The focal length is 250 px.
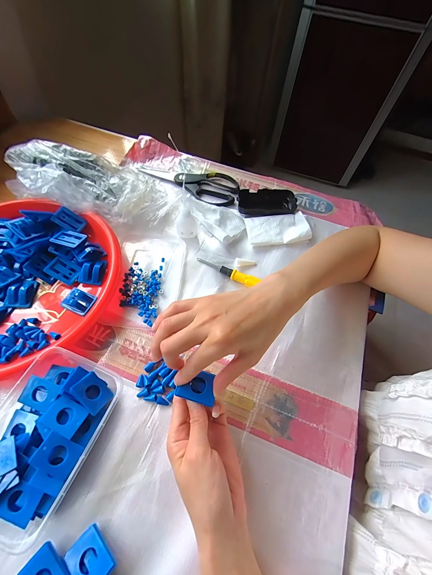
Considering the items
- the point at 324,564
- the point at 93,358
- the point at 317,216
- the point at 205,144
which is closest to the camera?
the point at 324,564

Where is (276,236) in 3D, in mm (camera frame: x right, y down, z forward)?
(110, -92, 448)

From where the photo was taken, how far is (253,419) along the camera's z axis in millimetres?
311

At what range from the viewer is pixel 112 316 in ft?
1.21

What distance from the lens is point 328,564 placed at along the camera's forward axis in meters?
0.25

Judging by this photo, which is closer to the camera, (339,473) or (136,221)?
(339,473)

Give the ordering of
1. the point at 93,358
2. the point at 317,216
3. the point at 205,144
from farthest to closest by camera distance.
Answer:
the point at 205,144 → the point at 317,216 → the point at 93,358

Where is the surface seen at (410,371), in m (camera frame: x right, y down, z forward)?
(0.877, 0.379, 1.114)

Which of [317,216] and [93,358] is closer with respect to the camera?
[93,358]

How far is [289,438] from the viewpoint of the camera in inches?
11.91

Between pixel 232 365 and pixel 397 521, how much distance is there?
0.809ft

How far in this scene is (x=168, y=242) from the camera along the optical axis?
1.447 feet

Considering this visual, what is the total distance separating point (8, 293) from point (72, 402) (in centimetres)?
19.8

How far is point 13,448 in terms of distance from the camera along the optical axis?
26.3 cm

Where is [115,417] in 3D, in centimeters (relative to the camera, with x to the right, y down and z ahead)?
(-12.5, 16.2, 30.8)

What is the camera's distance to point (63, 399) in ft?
0.94

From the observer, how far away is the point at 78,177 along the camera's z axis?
43.6 cm

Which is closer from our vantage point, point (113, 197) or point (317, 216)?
point (113, 197)

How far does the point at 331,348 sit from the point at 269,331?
6.22 inches

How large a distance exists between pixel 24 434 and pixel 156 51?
1.55 m

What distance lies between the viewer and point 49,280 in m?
0.39

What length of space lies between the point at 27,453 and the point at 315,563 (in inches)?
12.63

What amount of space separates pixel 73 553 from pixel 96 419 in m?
0.12
